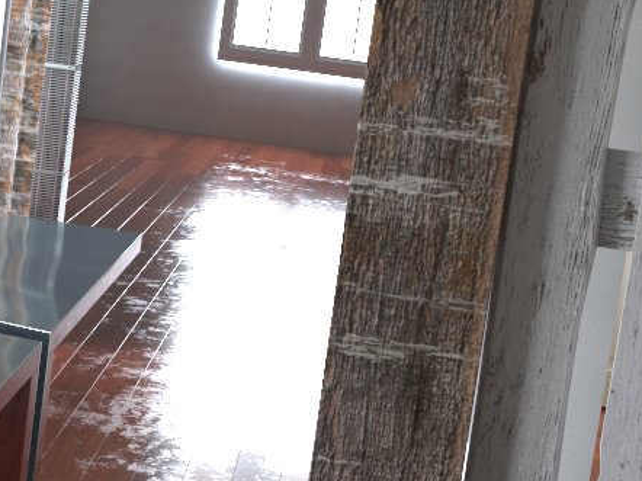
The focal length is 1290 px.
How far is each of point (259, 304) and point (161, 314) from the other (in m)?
0.56

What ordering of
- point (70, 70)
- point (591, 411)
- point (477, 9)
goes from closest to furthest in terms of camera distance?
1. point (477, 9)
2. point (591, 411)
3. point (70, 70)

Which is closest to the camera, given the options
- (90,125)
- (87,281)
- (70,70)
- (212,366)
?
(87,281)

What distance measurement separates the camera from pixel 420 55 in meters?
1.45

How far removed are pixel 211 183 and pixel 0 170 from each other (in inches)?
166

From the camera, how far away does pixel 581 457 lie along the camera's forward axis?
6.11 feet

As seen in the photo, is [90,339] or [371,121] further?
[90,339]

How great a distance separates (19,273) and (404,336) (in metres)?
2.12

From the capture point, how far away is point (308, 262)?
7011 mm

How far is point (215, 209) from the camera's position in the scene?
807 centimetres

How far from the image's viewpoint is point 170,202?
8105 mm

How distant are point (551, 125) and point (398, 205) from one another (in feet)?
0.67

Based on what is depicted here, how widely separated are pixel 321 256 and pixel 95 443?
10.5 feet

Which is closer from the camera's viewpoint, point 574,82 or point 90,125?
point 574,82

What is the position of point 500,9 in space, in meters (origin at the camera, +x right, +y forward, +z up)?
(0.20, 1.44, 0.26)

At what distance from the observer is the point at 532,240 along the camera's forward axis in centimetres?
153

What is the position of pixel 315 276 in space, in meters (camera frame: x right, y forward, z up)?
(-0.03, 6.70, -0.18)

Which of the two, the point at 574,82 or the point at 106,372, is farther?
the point at 106,372

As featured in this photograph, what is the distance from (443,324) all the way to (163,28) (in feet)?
32.8

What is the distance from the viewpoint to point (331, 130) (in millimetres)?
11294

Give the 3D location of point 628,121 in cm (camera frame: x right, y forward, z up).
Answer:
(42, 176, 16)

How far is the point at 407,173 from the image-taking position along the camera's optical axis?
1.48m

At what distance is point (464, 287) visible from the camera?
59.3 inches
